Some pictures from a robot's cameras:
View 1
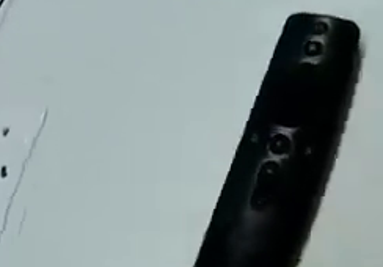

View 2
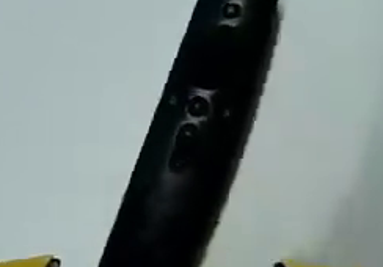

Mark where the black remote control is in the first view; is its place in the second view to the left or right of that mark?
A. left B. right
A

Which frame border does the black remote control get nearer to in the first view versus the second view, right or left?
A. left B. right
B

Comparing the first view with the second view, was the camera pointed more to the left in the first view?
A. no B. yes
B

